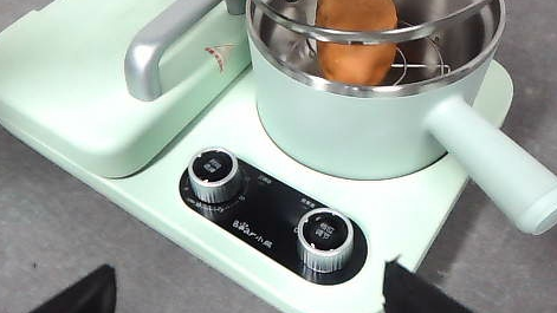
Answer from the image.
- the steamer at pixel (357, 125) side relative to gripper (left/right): right
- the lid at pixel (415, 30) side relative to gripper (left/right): right
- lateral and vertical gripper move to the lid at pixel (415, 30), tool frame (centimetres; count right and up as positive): (9.1, 2.9)
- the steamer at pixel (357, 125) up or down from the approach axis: down
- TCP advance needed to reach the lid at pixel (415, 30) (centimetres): 19.2
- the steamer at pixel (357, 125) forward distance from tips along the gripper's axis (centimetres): 19.7
